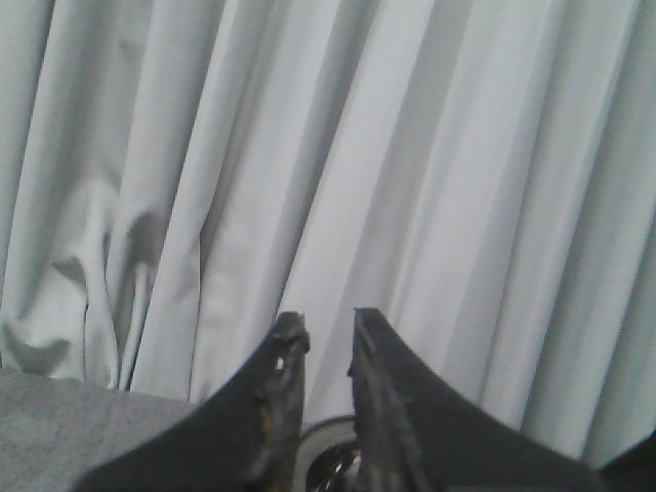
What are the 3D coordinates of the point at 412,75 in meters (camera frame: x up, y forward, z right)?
(0.203, 0.683, 0.113)

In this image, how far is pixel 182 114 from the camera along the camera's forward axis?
67.1 cm

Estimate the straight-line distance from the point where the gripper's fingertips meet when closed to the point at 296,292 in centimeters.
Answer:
58.4

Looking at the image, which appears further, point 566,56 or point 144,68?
point 566,56

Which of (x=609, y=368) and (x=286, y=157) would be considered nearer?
(x=286, y=157)

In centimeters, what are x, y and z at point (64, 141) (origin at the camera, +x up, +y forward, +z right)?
(10.8, 66.0, -34.3)

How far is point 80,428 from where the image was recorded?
580mm

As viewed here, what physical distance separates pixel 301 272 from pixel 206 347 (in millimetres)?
170

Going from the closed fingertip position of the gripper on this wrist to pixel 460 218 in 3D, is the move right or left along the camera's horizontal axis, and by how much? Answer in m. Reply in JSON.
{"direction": "right", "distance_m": 0.183}

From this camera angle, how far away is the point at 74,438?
56.0cm

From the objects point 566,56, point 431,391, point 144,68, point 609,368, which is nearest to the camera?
point 431,391

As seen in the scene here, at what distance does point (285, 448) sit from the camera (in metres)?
0.069

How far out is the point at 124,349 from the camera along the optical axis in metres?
0.697

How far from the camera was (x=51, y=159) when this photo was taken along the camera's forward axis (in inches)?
25.47

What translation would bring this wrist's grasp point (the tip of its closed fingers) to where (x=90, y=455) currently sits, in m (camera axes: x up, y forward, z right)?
(-0.209, 0.421, -0.250)

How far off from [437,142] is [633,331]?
0.425m

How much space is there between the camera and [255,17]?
0.662m

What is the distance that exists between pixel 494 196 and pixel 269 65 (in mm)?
352

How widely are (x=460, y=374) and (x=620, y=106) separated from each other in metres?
0.457

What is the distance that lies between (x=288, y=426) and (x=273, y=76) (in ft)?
2.140

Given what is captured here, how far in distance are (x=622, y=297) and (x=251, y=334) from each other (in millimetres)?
542

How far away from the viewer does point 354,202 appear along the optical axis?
678 mm

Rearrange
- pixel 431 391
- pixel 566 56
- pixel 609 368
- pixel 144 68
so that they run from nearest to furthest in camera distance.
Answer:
1. pixel 431 391
2. pixel 144 68
3. pixel 566 56
4. pixel 609 368

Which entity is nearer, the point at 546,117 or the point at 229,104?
the point at 229,104

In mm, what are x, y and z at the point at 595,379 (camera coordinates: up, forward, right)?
(-230, 761, 397)

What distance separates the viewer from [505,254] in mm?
719

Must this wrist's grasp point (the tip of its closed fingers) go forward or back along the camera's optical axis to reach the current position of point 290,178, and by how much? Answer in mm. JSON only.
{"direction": "forward", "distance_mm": 551}
